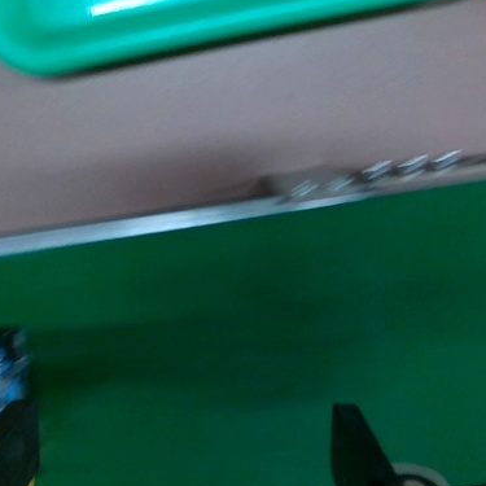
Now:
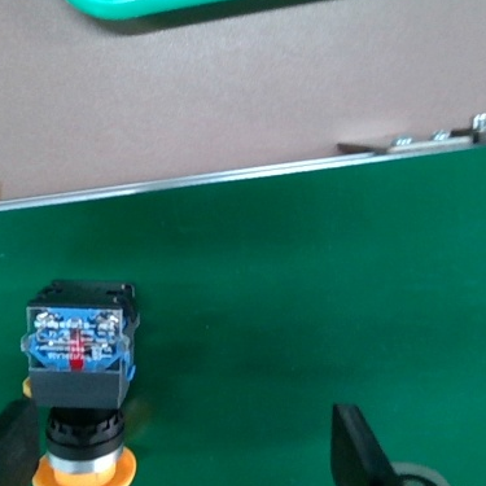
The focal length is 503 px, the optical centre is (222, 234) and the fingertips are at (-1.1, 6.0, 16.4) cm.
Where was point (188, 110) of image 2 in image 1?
[120, 151]
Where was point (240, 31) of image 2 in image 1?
[169, 75]
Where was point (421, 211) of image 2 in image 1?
[315, 256]
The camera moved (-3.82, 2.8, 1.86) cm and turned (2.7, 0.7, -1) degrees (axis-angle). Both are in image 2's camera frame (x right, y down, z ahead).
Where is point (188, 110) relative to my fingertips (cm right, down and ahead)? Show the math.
Match in image 1: (120, 151)
Lens distortion: small
With the camera's turn undone = (120, 151) rotated by (-2.7, -0.7, 1) degrees = (116, 173)
Parallax in x = 116 − 188 = -72 px
Pixels from centre = 116 − 222 = -106 px
Depth = (focal length × move right − pixels from centre × move ahead) / parallax = (503 × (-3.82) − (-106) × 1.86) / (-72) = (-1921.46 − (-197.16)) / (-72) = -1724.3 / (-72) = 23.9 cm
Right of the camera = (x − centre x) × depth / focal length = (188 − 222) × 23.9 / 503 = -1.6 cm
Down from the camera = (y − centre y) × depth / focal length = (110 − 234) × 23.9 / 503 = -5.9 cm
Offset = (right, down, depth) − fingertips = (-1.6, -5.9, 23.9) − (-1.1, 6.0, 16.4) = (-0.5, -11.9, 7.5) cm
If I closed now, would that point be between the fingertips? no
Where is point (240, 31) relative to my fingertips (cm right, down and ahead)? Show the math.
Match in image 1: (169, 75)
Lens distortion: small
With the camera's turn undone = (169, 75) rotated by (-2.7, -0.7, 1) degrees = (166, 100)
Parallax in x = 166 − 240 = -74 px
Pixels from centre = 166 − 222 = -56 px
Depth = (focal length × move right − pixels from centre × move ahead) / parallax = (503 × (-3.82) − (-56) × 1.86) / (-74) = (-1921.46 − (-104.16)) / (-74) = -1817.3 / (-74) = 24.6 cm
Right of the camera = (x − centre x) × depth / focal length = (240 − 222) × 24.6 / 503 = 0.9 cm
Down from the camera = (y − centre y) × depth / focal length = (31 − 234) × 24.6 / 503 = -9.9 cm
Offset = (right, down, depth) − fingertips = (0.9, -9.9, 24.6) − (-1.1, 6.0, 16.4) = (2.0, -15.9, 8.2) cm
If I closed now, would that point be between the fingertips? no
